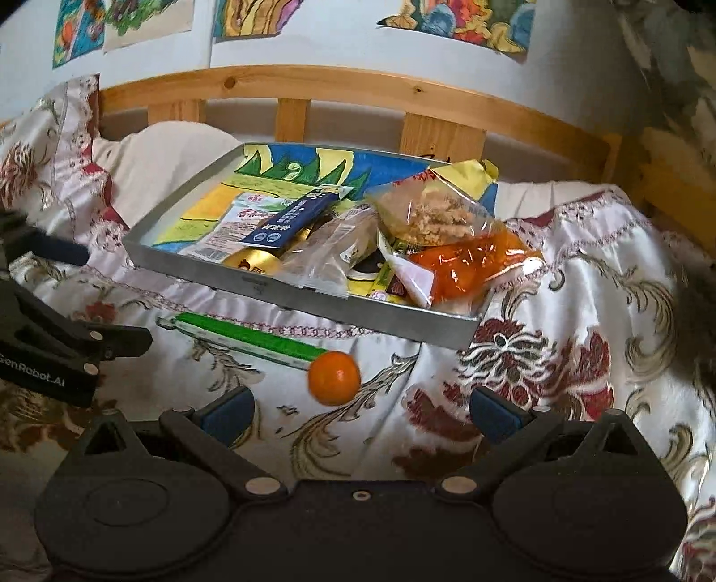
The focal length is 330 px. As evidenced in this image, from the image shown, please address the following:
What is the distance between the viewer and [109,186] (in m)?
0.33

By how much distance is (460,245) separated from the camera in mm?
243

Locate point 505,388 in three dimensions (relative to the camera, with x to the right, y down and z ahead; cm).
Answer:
(9.0, 5.0, 19.5)

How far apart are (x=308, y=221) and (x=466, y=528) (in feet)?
0.94

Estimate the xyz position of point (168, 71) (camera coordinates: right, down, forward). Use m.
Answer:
(-0.369, -0.449, 0.433)

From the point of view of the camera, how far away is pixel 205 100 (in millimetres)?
425

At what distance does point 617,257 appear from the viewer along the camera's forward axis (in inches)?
9.56

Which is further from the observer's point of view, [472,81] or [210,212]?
[472,81]

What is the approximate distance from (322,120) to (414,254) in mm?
326

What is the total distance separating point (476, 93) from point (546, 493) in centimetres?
47.6

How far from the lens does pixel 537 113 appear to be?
0.37 m

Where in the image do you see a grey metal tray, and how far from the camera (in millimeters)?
[313, 302], 242 millimeters

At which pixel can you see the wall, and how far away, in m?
(461, 62), 0.397 m

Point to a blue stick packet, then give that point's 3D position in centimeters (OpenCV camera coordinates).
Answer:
(286, 217), at (-7.0, -8.4, 29.5)

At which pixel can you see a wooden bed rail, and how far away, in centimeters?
(322, 87), 39.5 centimeters

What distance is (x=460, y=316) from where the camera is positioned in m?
0.21

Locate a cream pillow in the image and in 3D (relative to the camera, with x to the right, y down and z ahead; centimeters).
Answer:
(170,156), at (-28.1, -22.2, 39.3)

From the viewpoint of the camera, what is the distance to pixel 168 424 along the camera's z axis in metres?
0.07

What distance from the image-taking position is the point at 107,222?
0.31 m

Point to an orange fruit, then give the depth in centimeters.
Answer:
(334, 377), 19.5 centimeters

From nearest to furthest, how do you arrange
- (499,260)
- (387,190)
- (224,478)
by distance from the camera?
1. (224,478)
2. (499,260)
3. (387,190)

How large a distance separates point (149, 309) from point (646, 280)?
0.42 meters

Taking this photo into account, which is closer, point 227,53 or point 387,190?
point 387,190
